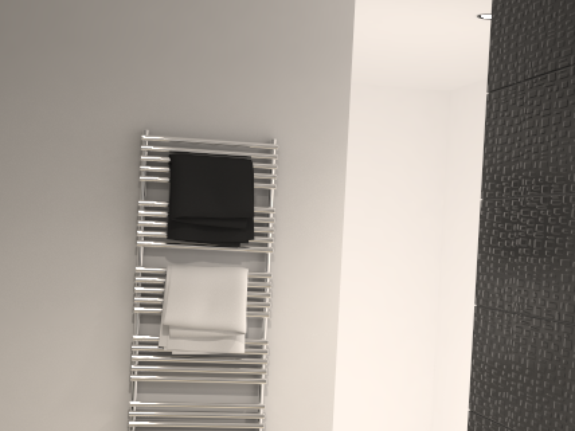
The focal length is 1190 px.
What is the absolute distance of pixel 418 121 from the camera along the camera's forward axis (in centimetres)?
743

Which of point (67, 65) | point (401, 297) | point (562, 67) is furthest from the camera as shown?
point (401, 297)

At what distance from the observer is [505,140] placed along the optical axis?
2.98 metres

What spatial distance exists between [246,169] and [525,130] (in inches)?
57.4

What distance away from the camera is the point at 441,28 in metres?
5.37

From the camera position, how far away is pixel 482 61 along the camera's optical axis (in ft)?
20.3

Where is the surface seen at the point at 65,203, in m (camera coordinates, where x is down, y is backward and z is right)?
(-0.04, -4.11, -0.75)

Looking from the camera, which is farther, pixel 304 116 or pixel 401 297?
pixel 401 297

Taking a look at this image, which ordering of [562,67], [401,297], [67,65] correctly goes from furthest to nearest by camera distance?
1. [401,297]
2. [67,65]
3. [562,67]

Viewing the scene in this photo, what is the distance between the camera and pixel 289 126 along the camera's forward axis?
4.24 meters

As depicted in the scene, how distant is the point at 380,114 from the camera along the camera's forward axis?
24.2 feet

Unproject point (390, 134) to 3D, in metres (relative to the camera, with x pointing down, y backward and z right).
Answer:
(-0.50, -7.40, 0.64)

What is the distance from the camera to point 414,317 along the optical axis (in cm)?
741

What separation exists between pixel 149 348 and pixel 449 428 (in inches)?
133

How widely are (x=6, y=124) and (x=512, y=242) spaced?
1.94 metres

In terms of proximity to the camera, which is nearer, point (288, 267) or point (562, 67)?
point (562, 67)

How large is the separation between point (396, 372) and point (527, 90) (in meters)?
4.72

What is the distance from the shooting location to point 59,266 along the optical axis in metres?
4.10

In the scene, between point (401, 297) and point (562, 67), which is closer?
point (562, 67)

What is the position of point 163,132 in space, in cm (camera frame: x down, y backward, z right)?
(-28, -417, -43)

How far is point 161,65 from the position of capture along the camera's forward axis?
417cm

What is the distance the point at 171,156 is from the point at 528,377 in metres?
1.78

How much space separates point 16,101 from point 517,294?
2010mm
